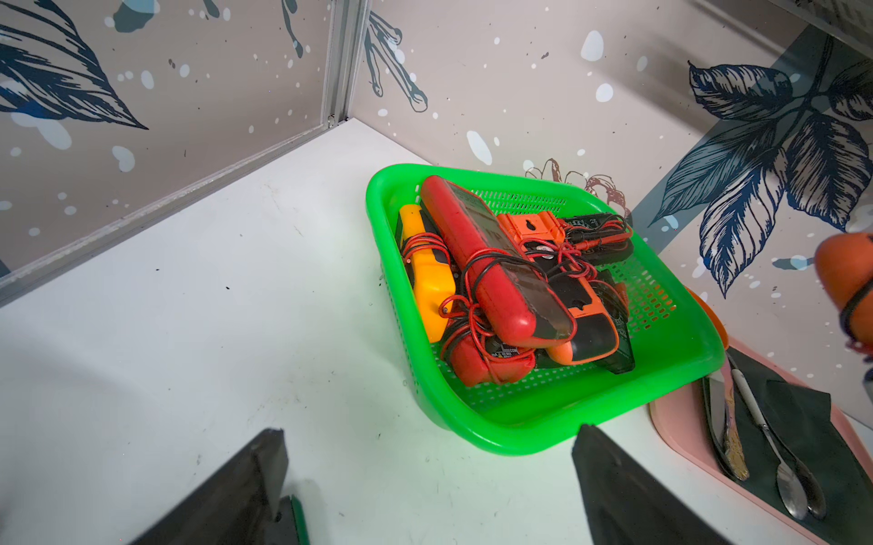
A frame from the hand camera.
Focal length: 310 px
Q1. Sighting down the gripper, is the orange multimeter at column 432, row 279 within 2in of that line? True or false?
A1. true

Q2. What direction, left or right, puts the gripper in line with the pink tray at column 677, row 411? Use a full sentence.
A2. The side of the gripper that the pink tray is on is the right.

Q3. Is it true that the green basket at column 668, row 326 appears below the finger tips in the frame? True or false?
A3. False.

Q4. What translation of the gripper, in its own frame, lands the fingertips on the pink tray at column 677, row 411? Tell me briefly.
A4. You'd move 12.1in right, 9.2in down and 7.8in forward.

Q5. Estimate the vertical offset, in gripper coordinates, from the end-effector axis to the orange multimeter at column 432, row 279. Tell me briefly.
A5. It's 1.1in down in the gripper's frame.

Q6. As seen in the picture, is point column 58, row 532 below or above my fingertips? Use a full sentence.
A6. In the picture, point column 58, row 532 is below the fingertips.

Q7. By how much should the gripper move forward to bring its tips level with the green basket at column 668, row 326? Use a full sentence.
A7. The approach-axis offset between the TCP and the green basket is 9.5in.

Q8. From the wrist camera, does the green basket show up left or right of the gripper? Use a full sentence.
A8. Horizontally, the green basket is offset from the gripper to the right.

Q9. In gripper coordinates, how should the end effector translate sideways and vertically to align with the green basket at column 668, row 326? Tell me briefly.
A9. Move 11.5in right and 5.6in down.

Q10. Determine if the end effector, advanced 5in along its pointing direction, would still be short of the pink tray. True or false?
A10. true

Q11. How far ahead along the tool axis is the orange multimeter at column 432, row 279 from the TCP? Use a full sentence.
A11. The axial distance from the jaws to the orange multimeter at column 432, row 279 is 5.8in.

